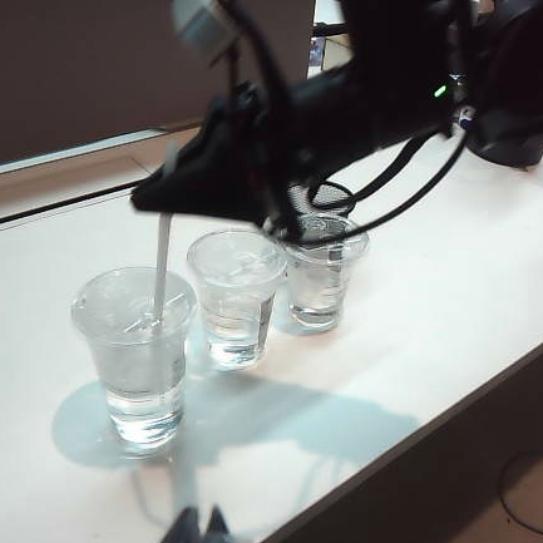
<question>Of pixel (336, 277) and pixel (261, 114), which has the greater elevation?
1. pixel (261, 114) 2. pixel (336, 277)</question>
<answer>1.</answer>
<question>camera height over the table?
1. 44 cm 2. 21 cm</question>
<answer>1.</answer>
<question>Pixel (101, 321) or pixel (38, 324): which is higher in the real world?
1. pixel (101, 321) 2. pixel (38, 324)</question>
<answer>1.</answer>
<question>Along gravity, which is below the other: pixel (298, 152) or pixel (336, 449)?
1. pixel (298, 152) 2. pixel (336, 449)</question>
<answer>2.</answer>
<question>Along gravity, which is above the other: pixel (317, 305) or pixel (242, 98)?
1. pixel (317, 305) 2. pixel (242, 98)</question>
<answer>2.</answer>
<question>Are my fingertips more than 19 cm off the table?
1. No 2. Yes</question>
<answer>2.</answer>
